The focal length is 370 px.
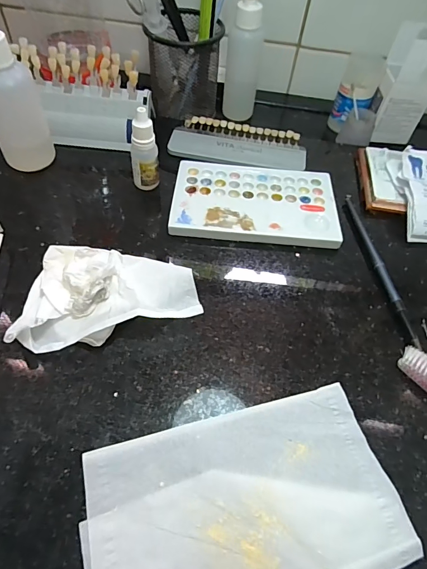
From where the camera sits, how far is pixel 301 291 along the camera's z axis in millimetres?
302

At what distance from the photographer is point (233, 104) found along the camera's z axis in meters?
0.463

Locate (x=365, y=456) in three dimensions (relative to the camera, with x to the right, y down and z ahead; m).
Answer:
(0.095, 0.107, 0.231)

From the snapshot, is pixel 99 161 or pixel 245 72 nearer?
pixel 99 161

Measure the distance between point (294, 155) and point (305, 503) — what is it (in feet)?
1.066

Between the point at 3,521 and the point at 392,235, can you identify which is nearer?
the point at 3,521

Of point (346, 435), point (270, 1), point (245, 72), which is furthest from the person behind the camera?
point (270, 1)

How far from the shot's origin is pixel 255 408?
0.244 metres

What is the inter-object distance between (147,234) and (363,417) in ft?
0.731

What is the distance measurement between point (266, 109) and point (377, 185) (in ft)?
0.867

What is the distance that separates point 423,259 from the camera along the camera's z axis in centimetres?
33.1

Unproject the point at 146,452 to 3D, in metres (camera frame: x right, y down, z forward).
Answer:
(-0.040, 0.100, 0.222)

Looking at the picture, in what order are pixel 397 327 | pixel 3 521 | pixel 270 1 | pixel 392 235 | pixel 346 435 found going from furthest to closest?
pixel 270 1, pixel 392 235, pixel 397 327, pixel 346 435, pixel 3 521

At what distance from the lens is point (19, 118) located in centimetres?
32.4

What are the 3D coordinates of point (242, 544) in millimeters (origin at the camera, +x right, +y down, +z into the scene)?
(16, 140, 201)

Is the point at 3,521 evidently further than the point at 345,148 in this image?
No

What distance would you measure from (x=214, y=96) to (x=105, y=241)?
0.256 metres

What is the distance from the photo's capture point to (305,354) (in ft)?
0.885

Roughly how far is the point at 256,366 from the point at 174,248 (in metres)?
0.124

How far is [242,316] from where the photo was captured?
11.21 inches

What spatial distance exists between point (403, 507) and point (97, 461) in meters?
0.179

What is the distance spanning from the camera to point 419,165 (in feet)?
1.200

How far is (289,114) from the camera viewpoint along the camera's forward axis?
0.546 metres
